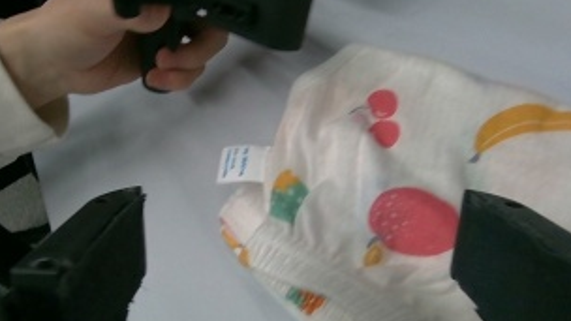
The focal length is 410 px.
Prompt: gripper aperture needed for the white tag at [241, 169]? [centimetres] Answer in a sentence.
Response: The white tag at [241, 169] is approximately 2.3 centimetres in width.

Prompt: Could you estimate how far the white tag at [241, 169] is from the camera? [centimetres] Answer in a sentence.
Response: The estimated depth of the white tag at [241, 169] from the camera is 20.6 centimetres.

